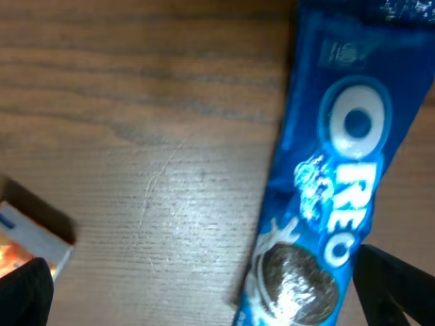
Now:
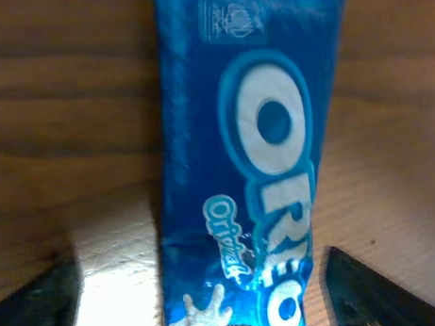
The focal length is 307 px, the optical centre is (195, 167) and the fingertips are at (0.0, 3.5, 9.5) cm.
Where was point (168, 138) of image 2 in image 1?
[285, 119]
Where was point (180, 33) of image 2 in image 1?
[306, 58]
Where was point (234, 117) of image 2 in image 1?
[329, 115]
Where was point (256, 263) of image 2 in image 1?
[324, 213]
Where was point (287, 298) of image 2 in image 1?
[341, 242]
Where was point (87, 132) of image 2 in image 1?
[238, 106]
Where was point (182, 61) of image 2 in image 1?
[304, 75]
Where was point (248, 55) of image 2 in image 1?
[349, 78]
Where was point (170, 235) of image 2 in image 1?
[272, 180]
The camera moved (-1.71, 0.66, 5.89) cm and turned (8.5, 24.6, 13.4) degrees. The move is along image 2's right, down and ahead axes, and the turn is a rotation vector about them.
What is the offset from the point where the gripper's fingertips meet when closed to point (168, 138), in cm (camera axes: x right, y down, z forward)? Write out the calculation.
In image 1: (285, 119)
Lens distortion: small
With the camera's turn undone = (285, 119) rotated by (-8.5, -24.6, -13.4) degrees = (143, 162)
Parallax in x = 143 - 168 = -25 px
Pixels from centre = 143 - 195 = -52 px
Depth = (focal length · move right - pixels from centre · move ahead) / parallax = (307 · (-1.71) - (-52) · 5.89) / (-25) = (-524.97 - (-306.28)) / (-25) = -218.69 / (-25) = 8.7 cm
Right of the camera = (x - centre x) · depth / focal length = (168 - 195) · 8.7 / 307 = -0.8 cm
Down from the camera = (y - centre y) · depth / focal length = (138 - 167) · 8.7 / 307 = -0.8 cm
From the fingertips = (right, down, depth) - fingertips = (-0.8, -0.8, 8.7) - (0.0, 3.5, 9.5) = (-0.8, -4.3, -0.8) cm
Would closing now pinch that exact spot? no
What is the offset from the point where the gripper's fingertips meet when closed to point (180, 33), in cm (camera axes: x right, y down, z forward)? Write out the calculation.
In image 1: (306, 58)
Lens distortion: small
With the camera's turn undone = (306, 58) rotated by (-8.5, -24.6, -13.4) degrees = (148, 105)
Parallax in y = 105 - 33 = 72 px
Pixels from centre = 105 - 167 = -62 px
Depth = (focal length · move down - pixels from centre · move ahead) / parallax = (307 · 0.66 - (-62) · 5.89) / 72 = (202.62 - (-365.18)) / 72 = 567.8 / 72 = 7.9 cm
Right of the camera = (x - centre x) · depth / focal length = (180 - 195) · 7.9 / 307 = -0.4 cm
Down from the camera = (y - centre y) · depth / focal length = (33 - 167) · 7.9 / 307 = -3.4 cm
From the fingertips = (right, down, depth) - fingertips = (-0.4, -3.4, 7.9) - (0.0, 3.5, 9.5) = (-0.4, -6.9, -1.6) cm
Would closing now pinch that exact spot? no
